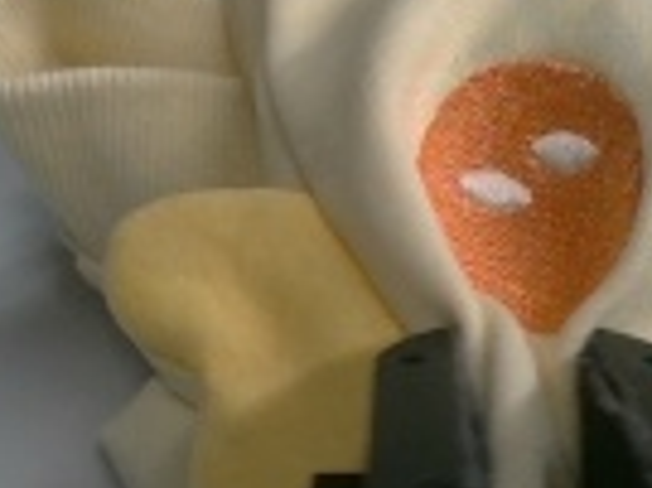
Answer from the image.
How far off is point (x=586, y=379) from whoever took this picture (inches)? The depth is 3.8 in.
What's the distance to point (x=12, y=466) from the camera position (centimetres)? Its depth is about 16.2 cm.
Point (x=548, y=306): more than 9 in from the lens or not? No.
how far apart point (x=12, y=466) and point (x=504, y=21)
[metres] Roughly 0.099 m.
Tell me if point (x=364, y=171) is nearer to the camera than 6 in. Yes.
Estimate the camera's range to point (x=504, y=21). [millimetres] It's 120 mm away.
